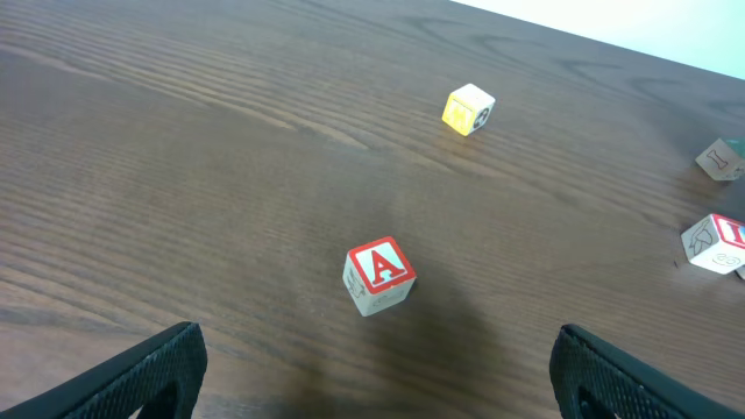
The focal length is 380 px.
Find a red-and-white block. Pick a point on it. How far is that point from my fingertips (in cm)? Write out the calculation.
Where the fingertips would meet: pixel (371, 344), depth ≈ 9.5 cm
Red-and-white block: pixel (715, 236), depth ≈ 27.7 cm
Ahead = object depth − fingertip depth = 27.7 − 9.5 = 18.2 cm
Right of the fingertips ≈ 25.3 cm
Down from the fingertips ≈ -1.4 cm
Distance = √(ahead² + right² + down²) = √(18.2² + 25.3² + (-1.4)²) = 31.2 cm
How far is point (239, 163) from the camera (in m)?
0.277
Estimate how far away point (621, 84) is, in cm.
46.4
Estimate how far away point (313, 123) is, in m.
0.319
